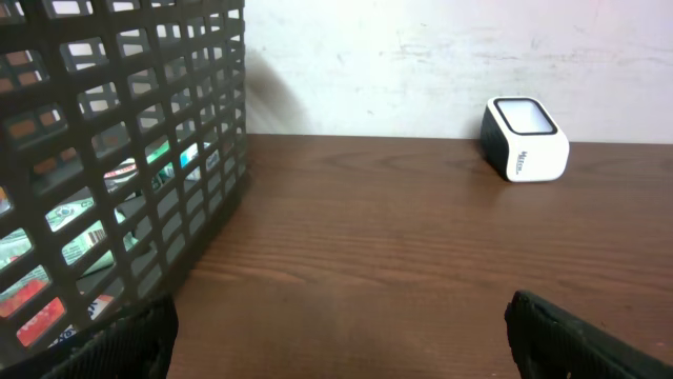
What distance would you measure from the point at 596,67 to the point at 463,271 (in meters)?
0.437

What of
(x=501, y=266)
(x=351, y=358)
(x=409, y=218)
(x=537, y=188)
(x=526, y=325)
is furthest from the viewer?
(x=537, y=188)

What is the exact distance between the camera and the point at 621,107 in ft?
1.847

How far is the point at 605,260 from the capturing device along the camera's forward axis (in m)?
0.349

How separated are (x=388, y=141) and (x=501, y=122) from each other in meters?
0.181

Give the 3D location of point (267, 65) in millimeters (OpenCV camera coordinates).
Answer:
(-114, -200, 547)

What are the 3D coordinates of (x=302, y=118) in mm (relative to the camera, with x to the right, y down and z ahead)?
(-63, -125, 594)

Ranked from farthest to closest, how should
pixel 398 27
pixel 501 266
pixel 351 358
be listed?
pixel 398 27 > pixel 501 266 > pixel 351 358

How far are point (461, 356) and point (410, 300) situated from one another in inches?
2.41

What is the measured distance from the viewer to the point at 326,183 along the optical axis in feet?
1.559

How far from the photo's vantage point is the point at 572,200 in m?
0.442

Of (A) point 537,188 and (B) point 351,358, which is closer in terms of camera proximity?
(B) point 351,358

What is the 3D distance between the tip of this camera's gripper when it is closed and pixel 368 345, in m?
0.199

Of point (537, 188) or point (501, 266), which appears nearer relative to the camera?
point (501, 266)

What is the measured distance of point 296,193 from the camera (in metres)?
0.455

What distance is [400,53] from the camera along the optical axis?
53.0 centimetres

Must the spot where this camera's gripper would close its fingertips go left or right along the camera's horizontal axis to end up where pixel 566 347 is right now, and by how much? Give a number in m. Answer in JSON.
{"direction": "right", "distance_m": 0.049}

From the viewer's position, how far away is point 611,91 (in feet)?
1.800

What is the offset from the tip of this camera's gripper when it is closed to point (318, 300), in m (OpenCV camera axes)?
(-0.018, 0.065, 0.213)

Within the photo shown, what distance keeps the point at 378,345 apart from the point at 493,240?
18.7 cm

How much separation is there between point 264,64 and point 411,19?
0.778 ft

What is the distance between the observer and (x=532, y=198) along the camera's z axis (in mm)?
446

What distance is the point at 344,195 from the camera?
17.80 inches

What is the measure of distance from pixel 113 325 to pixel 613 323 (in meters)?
0.363

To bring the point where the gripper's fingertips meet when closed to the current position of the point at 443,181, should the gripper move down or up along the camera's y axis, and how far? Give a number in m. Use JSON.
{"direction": "up", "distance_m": 0.046}

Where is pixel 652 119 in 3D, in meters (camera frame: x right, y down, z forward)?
(0.532, -0.120, 0.572)
